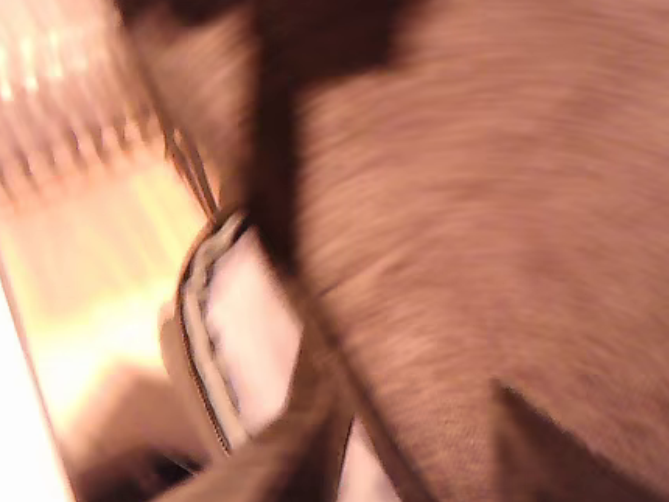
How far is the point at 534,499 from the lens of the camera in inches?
3.92

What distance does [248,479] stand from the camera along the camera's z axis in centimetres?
9.3

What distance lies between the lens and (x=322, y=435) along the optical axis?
0.116 m

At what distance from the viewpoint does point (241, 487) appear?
0.091 meters

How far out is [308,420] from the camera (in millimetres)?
111

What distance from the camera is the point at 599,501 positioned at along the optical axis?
0.275 feet

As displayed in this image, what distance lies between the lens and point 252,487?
91mm
